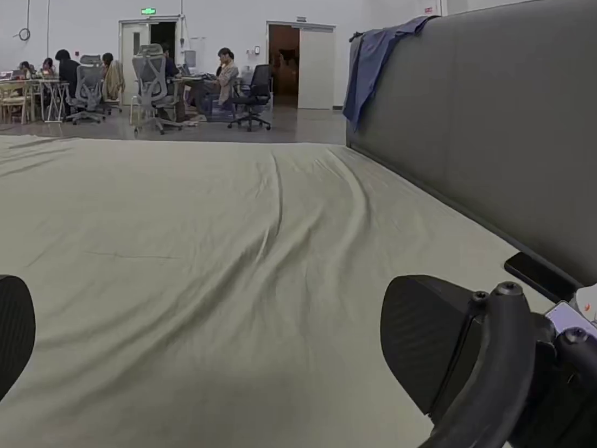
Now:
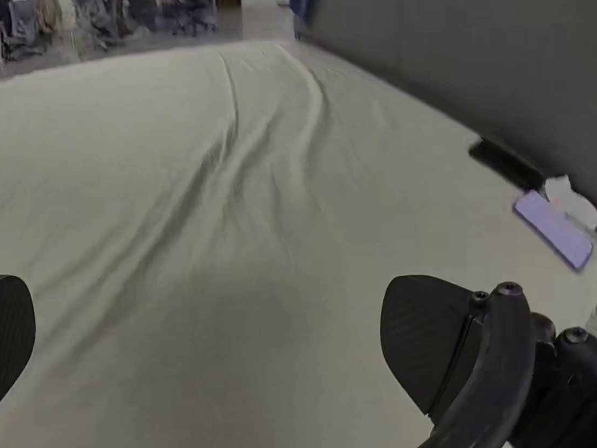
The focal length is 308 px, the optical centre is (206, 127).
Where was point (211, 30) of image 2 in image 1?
[265, 128]
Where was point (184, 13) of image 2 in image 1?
[241, 108]
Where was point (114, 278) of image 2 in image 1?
[134, 347]
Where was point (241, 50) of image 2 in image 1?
[292, 151]
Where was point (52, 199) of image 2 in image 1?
[88, 261]
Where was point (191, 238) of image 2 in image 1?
[218, 324]
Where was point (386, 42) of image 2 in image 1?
[433, 153]
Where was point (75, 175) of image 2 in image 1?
[114, 244]
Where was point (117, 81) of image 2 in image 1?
[169, 164]
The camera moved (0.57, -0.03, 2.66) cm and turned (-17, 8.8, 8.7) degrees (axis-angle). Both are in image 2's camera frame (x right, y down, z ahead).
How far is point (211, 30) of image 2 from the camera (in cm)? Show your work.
In image 1: (265, 128)
Lens distortion: small
Without the rotation = (265, 128) rotated by (17, -8.8, -8.7) degrees = (211, 29)
Parallax in y = 29 - 30 = -1 px, too small to triangulate
Depth ≈ 452.6 cm
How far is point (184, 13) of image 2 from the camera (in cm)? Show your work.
In image 1: (241, 108)
Lens distortion: small
Without the rotation = (241, 108) rotated by (17, -8.8, -8.7) degrees = (183, 10)
Parallax in y = 10 - 13 = -3 px, too small to triangulate
Depth ≈ 461.4 cm
